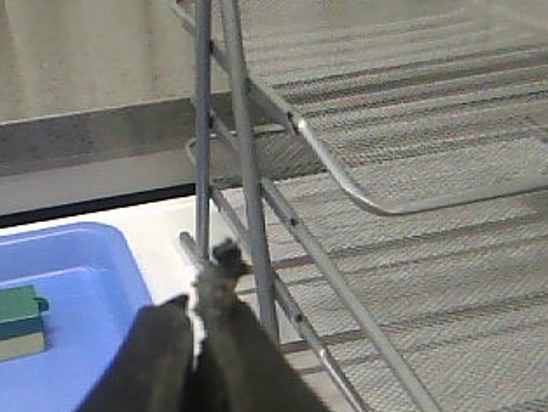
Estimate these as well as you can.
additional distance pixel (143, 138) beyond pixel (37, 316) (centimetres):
18.1
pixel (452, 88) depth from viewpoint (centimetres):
54.0
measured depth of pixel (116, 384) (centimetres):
9.6
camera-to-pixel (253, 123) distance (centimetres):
46.0
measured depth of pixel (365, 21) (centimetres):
67.6
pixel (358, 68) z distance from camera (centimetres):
57.3
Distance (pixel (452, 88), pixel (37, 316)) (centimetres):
29.9
